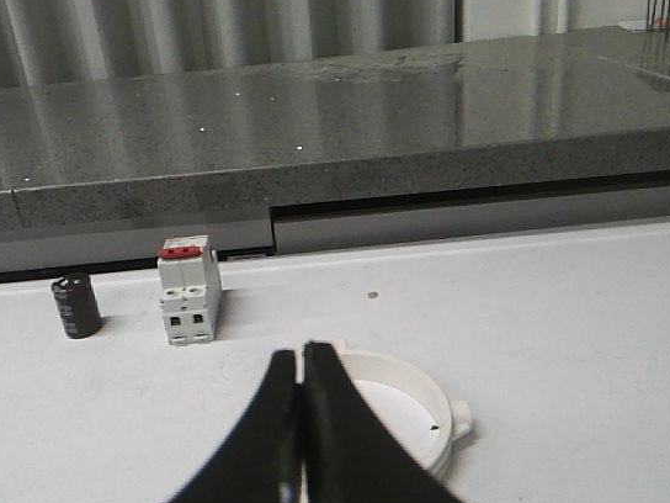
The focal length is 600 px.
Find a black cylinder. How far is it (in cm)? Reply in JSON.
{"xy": [73, 291], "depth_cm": 48.5}
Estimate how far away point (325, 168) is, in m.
0.545
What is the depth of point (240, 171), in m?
0.547
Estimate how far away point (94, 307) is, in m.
0.501
